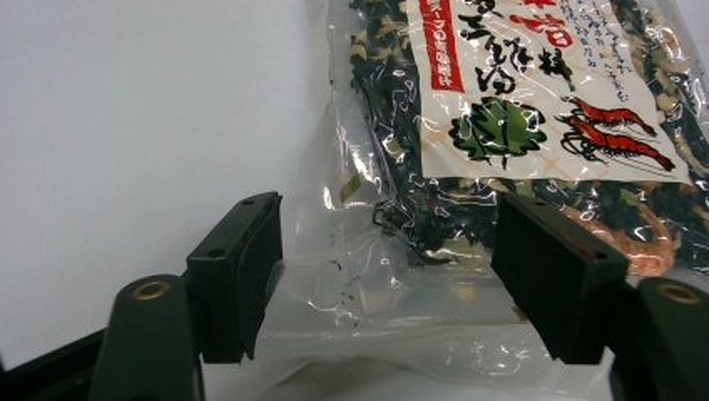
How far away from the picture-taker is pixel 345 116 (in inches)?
5.25

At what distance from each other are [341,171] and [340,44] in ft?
0.197

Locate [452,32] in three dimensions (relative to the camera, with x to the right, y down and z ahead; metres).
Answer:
(0.040, -0.069, 0.148)

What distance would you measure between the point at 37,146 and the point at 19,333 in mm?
67

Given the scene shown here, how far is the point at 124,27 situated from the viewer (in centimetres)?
15.9

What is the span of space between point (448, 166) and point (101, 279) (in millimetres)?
120

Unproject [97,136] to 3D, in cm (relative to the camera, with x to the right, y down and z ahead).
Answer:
(-9.8, -2.5, 13.7)

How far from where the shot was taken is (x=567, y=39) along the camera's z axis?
154 millimetres

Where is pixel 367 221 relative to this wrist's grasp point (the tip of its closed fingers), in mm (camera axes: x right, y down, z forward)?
(-6, -1, 7)

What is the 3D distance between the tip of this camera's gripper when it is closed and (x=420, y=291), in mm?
25

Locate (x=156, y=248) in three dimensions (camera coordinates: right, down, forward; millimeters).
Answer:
(-67, 16, 122)

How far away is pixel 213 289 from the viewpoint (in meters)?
0.067

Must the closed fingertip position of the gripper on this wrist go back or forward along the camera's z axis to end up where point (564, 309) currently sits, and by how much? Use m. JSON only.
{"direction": "back", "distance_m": 0.042}

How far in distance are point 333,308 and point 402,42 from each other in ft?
0.342

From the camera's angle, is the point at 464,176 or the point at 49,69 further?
the point at 49,69

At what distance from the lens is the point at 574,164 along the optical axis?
0.127 metres

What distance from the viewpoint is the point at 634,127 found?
13.8 cm

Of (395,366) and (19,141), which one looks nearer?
(395,366)

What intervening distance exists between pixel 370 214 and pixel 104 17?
15.1 centimetres

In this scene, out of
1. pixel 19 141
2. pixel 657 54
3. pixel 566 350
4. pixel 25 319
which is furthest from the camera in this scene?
pixel 657 54

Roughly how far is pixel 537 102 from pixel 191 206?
0.133 m

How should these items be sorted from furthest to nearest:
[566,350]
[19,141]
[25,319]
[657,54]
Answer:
[657,54] > [19,141] > [25,319] > [566,350]

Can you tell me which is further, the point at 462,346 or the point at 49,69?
the point at 49,69

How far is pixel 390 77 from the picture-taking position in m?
0.136

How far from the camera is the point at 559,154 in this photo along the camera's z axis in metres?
0.128

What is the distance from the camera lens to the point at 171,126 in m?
0.141

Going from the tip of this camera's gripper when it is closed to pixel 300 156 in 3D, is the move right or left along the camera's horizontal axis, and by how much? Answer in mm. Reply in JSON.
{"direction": "left", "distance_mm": 31}
